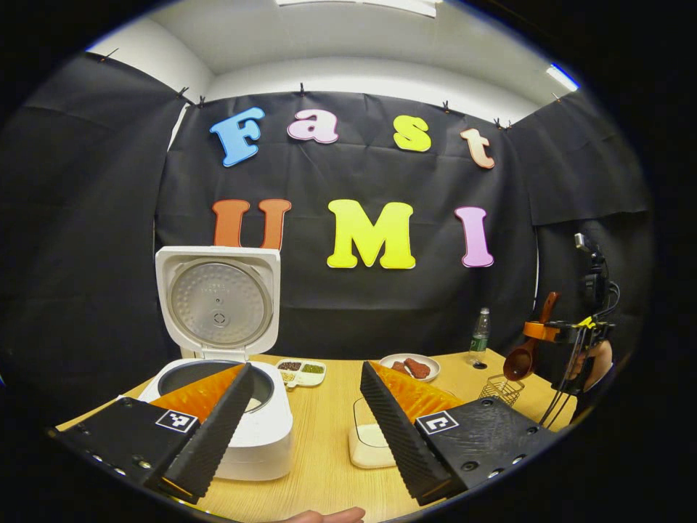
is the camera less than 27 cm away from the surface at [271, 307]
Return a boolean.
False
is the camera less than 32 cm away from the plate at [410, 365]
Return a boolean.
False
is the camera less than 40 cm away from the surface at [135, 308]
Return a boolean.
False
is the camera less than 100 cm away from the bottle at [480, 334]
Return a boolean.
True
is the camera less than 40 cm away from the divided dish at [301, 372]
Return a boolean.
False
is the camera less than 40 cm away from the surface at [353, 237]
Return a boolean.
False
